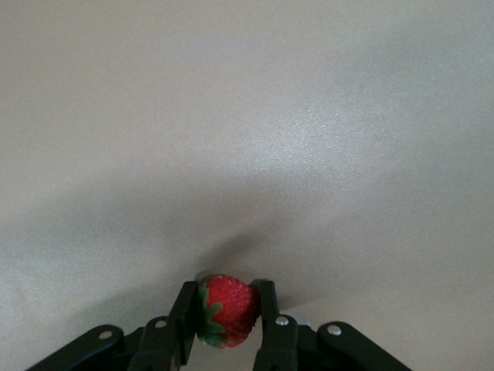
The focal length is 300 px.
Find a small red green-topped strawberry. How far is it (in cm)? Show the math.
Pixel: (228, 301)
Opposite edges: (228, 346), (229, 276)
Apparent size = √((229 - 228)² + (346 - 276)²) = 70 px
True size ≈ 3.2 cm
Distance = focal length × true size / apparent size = 300 × 3.2 / 70 = 13.7 cm
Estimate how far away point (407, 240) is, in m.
0.17
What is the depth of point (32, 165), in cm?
16.0
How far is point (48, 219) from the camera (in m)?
0.16
